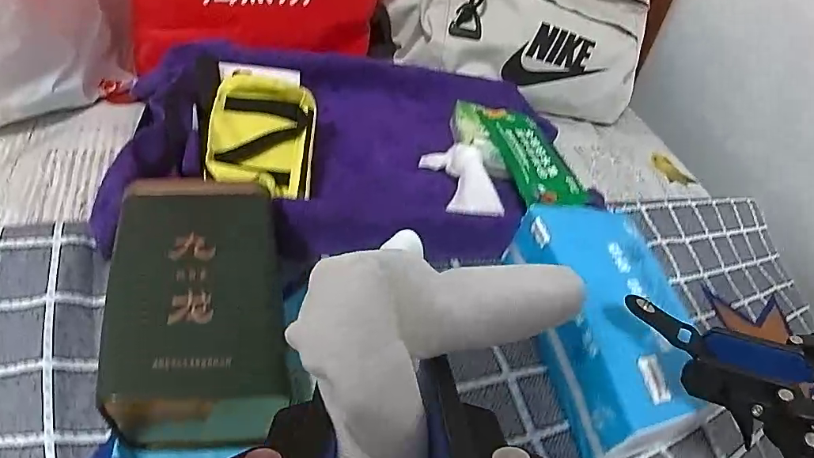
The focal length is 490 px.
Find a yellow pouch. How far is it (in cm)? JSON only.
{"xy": [259, 141], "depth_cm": 29.9}
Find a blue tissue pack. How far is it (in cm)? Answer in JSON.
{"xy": [609, 327], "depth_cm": 23.6}
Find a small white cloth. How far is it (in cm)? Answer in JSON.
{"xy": [469, 177], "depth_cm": 34.6}
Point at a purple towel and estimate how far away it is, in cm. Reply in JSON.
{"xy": [382, 154], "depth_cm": 37.8}
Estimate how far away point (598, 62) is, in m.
0.48
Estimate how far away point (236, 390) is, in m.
0.17
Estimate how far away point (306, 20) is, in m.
0.40
